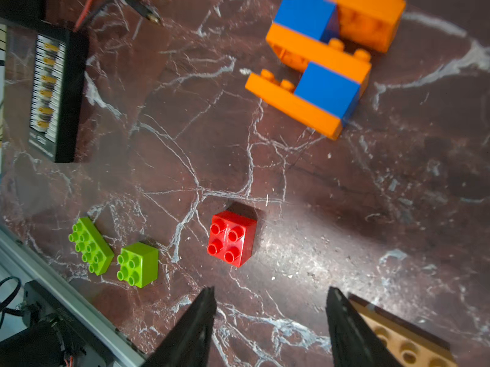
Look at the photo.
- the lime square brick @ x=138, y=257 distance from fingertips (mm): 171
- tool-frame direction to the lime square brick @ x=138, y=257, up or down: down
